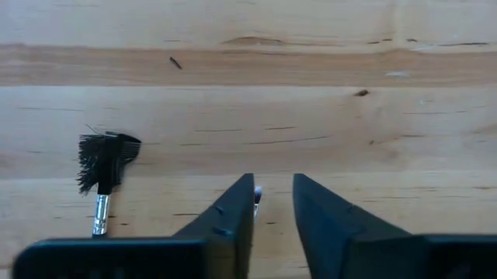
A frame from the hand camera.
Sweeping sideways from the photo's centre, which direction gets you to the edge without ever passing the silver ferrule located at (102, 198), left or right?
right
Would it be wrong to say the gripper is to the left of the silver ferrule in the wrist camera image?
yes
